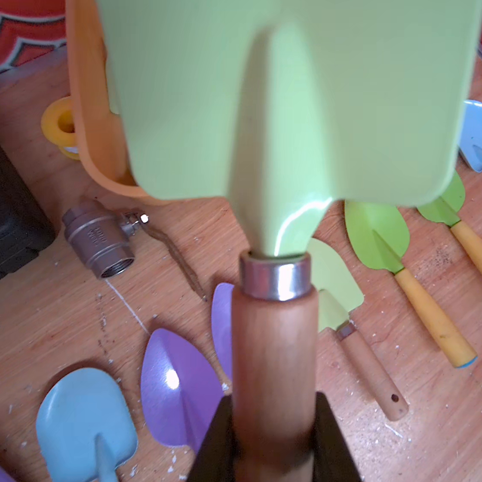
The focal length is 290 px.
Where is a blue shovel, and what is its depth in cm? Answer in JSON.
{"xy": [87, 435], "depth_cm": 26.0}
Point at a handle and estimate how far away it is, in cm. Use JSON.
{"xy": [454, 345], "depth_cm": 28.6}
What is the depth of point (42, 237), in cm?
27.0
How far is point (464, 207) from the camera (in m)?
0.359
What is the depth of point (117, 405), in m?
0.263
